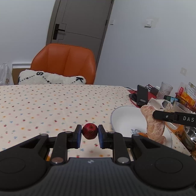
1. Depth of the white plate at 127,119 from the viewer (centimetres)? Reply in plain English.
The distance between the camera and the white plate at 127,119 comes out to 34.8 cm.
2. What's nearer the camera in this picture, the orange chair at 64,64 or the small dark red apple at 89,131? Reply in plain English.
Between the orange chair at 64,64 and the small dark red apple at 89,131, the one closer to the camera is the small dark red apple.
3. I want the one farther from the camera, pixel 21,49 or the white cushion at 52,78. Reply in plain English.
Seen from the camera, of pixel 21,49 and the white cushion at 52,78 the further one is pixel 21,49.
4. Pixel 24,107 and pixel 15,136: which one is nearer to the camera? Reply in plain English.
Comparing how far pixel 24,107 and pixel 15,136 are from the camera, the nearer is pixel 15,136.
5. Tell me: pixel 93,139 or pixel 55,148, which is nearer the camera? Reply in plain English.
Between pixel 93,139 and pixel 55,148, the one that comes first in depth is pixel 55,148.
6. Calculate the distance from the orange chair at 64,64 to the white cushion at 52,78. I need it in centimetres. Reply in plain English.
The Euclidean distance from the orange chair at 64,64 to the white cushion at 52,78 measures 16.2 cm.
7. I'd like to know which is nearer the camera: pixel 173,99 or pixel 131,35. Reply in plain English.
Between pixel 173,99 and pixel 131,35, the one that comes first in depth is pixel 173,99.
